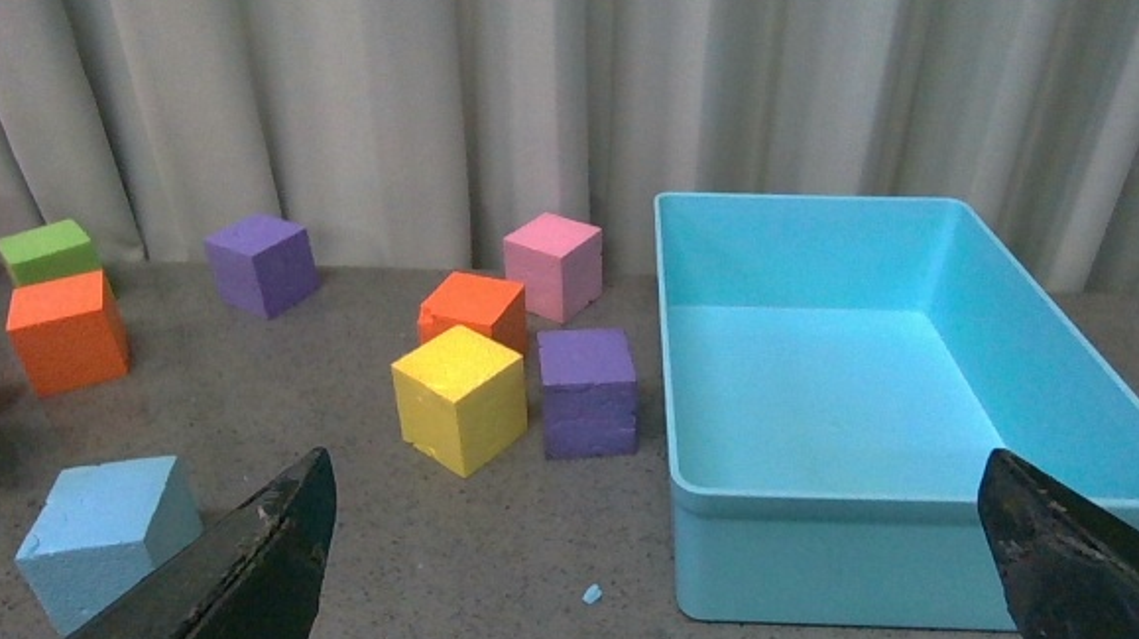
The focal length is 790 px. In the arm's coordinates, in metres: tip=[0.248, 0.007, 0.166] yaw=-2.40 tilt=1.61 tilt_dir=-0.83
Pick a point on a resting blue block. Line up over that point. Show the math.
Resting blue block: pixel (115, 520)
Spot straight below the gripper: below the image
Error right in the image ≈ -0.237 m
Error up in the image ≈ 0.202 m
Image right, in the arm's axes = (cos(yaw), sin(yaw)) = (cos(-2.40), sin(-2.40)) = (-0.737, -0.675)
Image up, in the arm's axes = (-sin(yaw), cos(yaw)) = (0.675, -0.737)
Move = error right × image right + error up × image up = -0.237 × (-0.737, -0.675) + 0.202 × (0.675, -0.737) = (0.311, 0.011) m
New position = tip + move = (0.248, 0.007) + (0.311, 0.011) = (0.559, 0.018) m
Length of the move = √(0.311² + 0.011²) = 0.311 m
Lined up to begin with (within 0.02 m)? 0.311 ≥ 0.02, so no
